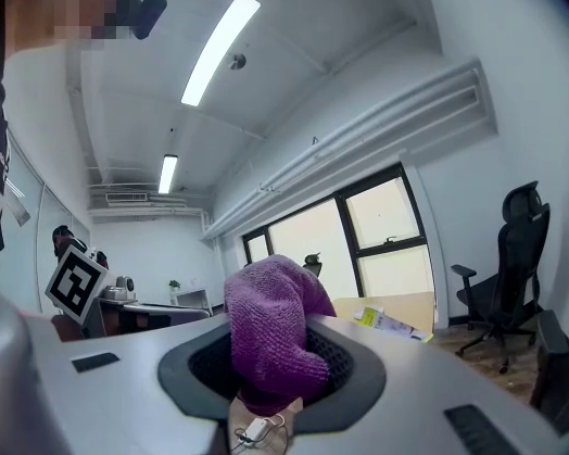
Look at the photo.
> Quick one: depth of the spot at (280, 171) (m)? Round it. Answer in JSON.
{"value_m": 1.84}
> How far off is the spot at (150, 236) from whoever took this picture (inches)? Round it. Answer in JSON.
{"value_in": 130}
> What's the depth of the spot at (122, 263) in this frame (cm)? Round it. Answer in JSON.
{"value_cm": 269}
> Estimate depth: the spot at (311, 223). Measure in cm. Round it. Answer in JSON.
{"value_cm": 266}
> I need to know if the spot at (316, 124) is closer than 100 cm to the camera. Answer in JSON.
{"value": false}
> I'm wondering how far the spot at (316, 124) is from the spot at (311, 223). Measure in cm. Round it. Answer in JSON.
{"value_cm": 146}
